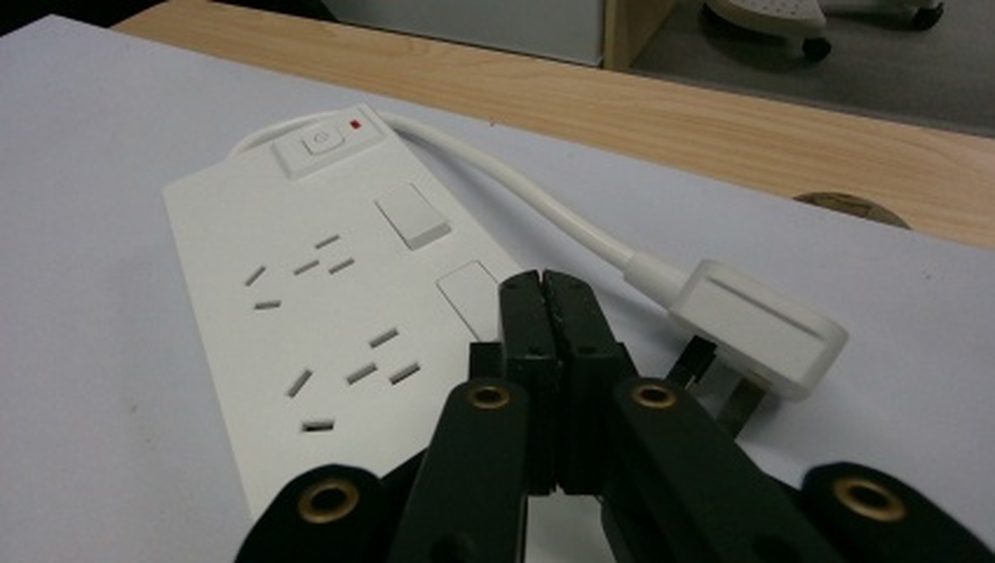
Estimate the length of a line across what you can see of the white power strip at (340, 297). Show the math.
Physical size: about 8.6 cm
Opposite edges: (204, 339), (502, 249)
Apparent size = sqrt((502 - 204)^2 + (339 - 249)^2) = 311 px
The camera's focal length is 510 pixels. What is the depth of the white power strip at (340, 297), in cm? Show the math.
Distance = focal length * physical size / apparent size = 510 * 8.6 / 311 = 14.1 cm
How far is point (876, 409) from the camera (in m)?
0.131
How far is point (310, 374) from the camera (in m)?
0.127
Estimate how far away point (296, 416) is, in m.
0.120
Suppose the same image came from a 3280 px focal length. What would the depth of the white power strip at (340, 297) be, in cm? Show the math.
Distance = focal length * physical size / apparent size = 3280 * 8.6 / 311 = 90.7 cm
